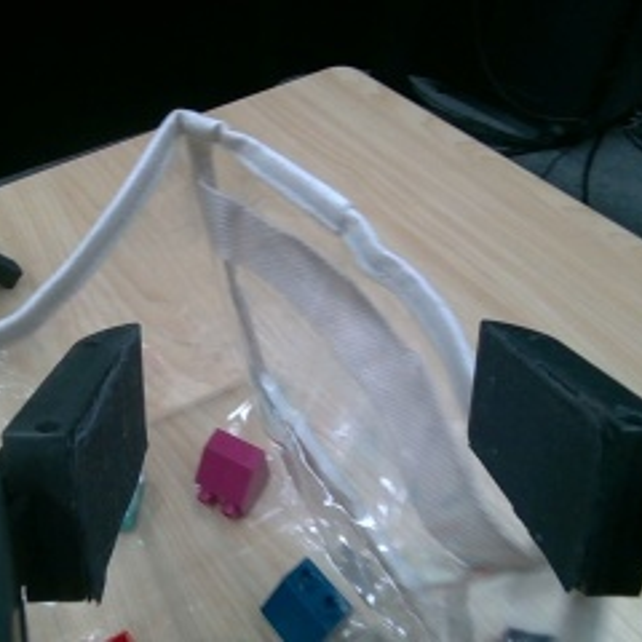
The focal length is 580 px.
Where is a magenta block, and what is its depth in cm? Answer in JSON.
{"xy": [228, 472], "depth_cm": 31.2}
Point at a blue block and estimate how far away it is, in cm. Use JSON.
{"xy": [303, 600], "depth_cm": 26.5}
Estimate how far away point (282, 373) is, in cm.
38.6
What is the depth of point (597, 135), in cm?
163.5
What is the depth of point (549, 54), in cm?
145.7
